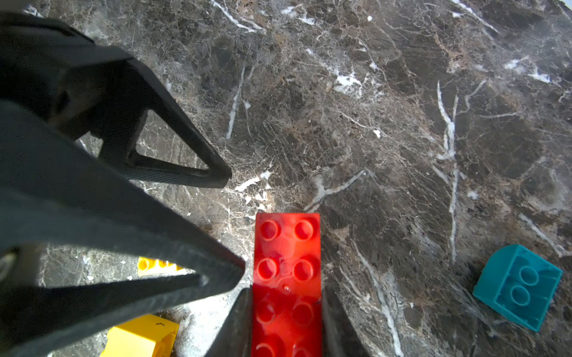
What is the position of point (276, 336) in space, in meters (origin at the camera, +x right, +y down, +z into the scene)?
(-0.003, 0.059, 0.083)

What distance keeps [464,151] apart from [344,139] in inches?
4.56

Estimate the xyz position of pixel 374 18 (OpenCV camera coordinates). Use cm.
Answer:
(10.7, -18.0, 23.4)

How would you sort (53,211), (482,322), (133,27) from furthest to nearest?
(133,27)
(482,322)
(53,211)

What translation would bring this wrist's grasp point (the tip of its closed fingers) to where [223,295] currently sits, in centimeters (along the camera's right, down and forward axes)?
(-5.5, 4.6, 9.0)

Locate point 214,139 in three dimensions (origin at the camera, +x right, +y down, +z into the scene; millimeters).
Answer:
(-75, -44, 218)

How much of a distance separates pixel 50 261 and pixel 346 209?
11.91 inches

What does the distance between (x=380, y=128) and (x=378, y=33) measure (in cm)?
11.1

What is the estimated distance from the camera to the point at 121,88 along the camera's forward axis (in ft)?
0.349

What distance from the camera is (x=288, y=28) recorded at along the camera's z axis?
240 millimetres

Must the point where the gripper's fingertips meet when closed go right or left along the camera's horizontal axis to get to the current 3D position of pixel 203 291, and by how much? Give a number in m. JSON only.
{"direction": "left", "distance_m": 0.030}

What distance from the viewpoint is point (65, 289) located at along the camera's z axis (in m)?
0.064

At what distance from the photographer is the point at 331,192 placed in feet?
0.647

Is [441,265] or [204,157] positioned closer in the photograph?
[204,157]

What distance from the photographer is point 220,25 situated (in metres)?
0.248

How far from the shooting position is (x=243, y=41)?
241 millimetres

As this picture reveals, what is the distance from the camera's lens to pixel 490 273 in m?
0.162

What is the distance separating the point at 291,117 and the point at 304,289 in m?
0.170

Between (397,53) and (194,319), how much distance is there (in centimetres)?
32.8

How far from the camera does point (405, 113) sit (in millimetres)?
208

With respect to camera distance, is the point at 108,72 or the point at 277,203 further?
the point at 277,203

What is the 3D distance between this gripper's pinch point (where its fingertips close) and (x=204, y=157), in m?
0.092

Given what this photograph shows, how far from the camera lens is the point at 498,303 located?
0.497 feet

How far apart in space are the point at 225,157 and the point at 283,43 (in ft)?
0.472

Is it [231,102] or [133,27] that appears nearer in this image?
[231,102]

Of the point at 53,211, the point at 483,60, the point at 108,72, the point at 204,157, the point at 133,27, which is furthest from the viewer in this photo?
the point at 133,27

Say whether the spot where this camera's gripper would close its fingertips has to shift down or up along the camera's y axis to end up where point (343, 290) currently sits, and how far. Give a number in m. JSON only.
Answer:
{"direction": "down", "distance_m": 0.039}
